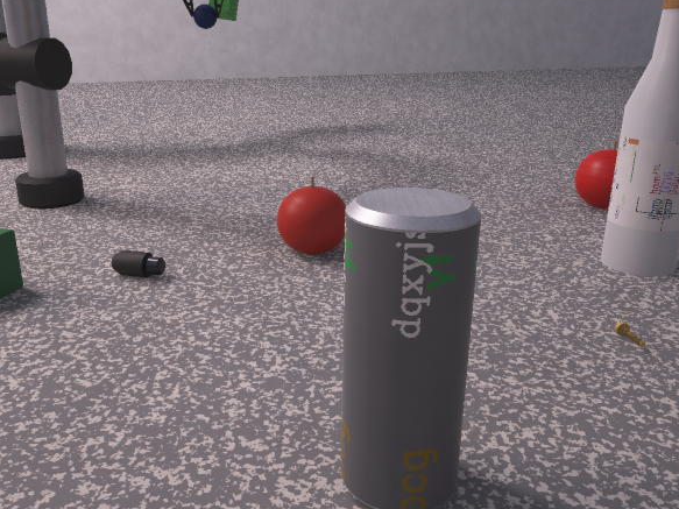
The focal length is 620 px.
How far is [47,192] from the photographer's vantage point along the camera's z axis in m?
0.72

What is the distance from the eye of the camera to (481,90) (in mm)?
2314

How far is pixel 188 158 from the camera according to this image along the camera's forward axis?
1025 millimetres

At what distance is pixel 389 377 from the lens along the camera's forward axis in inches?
9.60

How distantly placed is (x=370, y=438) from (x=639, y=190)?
1.245 ft

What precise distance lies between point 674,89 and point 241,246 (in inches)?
15.47

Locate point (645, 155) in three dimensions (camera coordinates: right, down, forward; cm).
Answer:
(24.8, -8.1, 51.6)

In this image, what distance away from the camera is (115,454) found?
0.989ft

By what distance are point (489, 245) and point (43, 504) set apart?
46.2cm

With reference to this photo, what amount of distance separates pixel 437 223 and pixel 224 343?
23.2cm

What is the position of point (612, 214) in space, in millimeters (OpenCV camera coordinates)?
(238, -35, 554)

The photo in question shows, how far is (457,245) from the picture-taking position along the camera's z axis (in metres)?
0.23

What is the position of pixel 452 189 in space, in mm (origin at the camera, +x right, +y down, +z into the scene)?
(151, -87, 836)

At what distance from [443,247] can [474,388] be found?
168 mm

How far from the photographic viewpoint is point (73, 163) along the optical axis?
3.223 ft

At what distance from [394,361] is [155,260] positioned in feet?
1.07

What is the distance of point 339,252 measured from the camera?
591mm

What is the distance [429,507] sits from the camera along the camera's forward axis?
26.6cm
